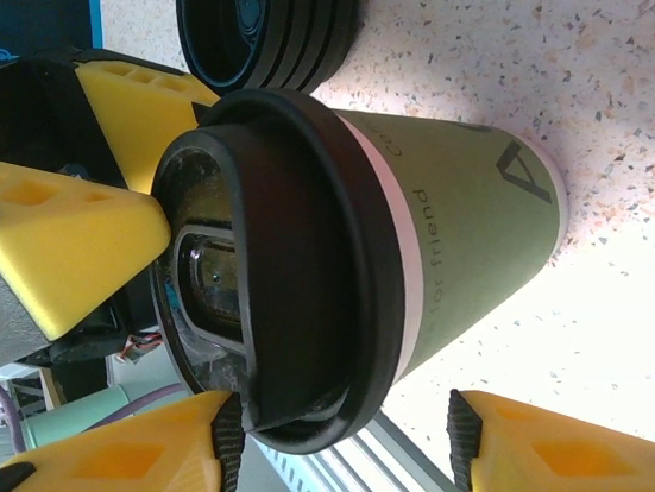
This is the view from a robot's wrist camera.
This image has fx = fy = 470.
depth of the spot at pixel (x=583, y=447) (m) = 0.069
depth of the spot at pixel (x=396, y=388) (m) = 0.253
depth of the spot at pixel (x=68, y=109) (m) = 0.179
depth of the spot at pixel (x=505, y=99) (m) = 0.172
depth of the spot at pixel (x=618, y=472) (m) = 0.061
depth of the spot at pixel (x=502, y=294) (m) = 0.135
